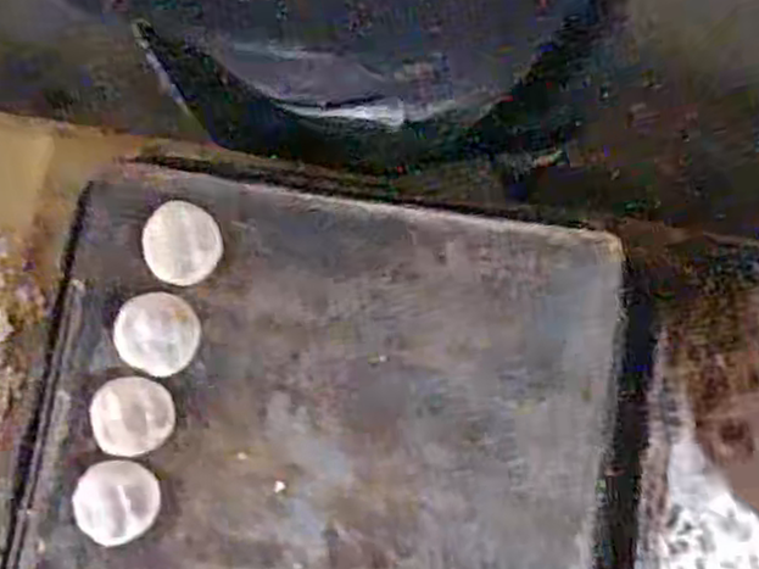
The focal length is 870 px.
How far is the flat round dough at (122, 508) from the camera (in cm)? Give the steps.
Opposite edges: (71, 503), (161, 503)
Real size ≈ 5.5 cm
Size in the image = 161 − 71 = 90 px
Depth = focal length × real size / size in the image = 870 × 5.5 / 90 = 53.2 cm
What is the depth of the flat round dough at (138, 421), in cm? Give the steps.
Opposite edges: (89, 416), (176, 416)
Real size ≈ 5.3 cm
Size in the image = 176 − 89 = 87 px
Depth = focal length × real size / size in the image = 870 × 5.3 / 87 = 53.0 cm
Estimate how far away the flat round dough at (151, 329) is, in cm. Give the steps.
Opposite edges: (111, 334), (201, 334)
Real size ≈ 5.5 cm
Size in the image = 201 − 111 = 90 px
Depth = focal length × real size / size in the image = 870 × 5.5 / 90 = 53.2 cm
